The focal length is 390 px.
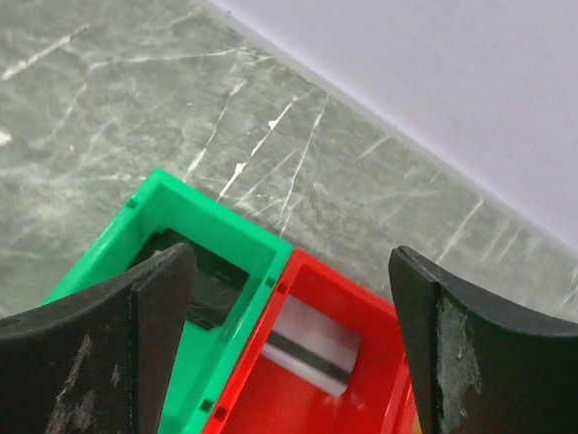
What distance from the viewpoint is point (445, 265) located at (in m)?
0.440

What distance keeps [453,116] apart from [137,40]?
1.224ft

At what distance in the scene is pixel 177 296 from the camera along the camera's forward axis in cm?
13.2

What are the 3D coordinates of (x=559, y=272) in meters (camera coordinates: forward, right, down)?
(0.492, 0.352, 0.073)

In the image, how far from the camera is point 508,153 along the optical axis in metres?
0.458

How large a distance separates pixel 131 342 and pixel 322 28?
0.443 metres

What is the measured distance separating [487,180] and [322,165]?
0.760ft

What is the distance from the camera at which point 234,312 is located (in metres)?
0.342

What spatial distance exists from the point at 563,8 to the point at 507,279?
29.3 centimetres

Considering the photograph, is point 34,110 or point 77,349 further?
point 34,110

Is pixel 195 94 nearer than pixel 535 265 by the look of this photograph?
Yes

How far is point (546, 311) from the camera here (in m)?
0.460

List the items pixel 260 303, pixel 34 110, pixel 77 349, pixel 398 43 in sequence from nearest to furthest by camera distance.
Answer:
pixel 77 349
pixel 260 303
pixel 34 110
pixel 398 43

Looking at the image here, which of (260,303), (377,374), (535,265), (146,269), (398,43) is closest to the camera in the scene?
(146,269)

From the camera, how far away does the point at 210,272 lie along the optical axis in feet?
1.150

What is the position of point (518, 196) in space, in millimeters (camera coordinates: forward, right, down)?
(497, 301, -27)

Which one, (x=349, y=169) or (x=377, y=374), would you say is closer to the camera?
(x=377, y=374)

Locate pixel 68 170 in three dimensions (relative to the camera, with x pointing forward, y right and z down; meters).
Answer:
(0.353, -0.196, -0.042)

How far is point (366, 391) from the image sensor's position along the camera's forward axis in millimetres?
319

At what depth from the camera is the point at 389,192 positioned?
1.500 feet

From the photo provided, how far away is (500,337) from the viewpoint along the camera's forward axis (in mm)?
62

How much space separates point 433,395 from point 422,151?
44.7cm

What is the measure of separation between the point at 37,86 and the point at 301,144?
26.5 cm
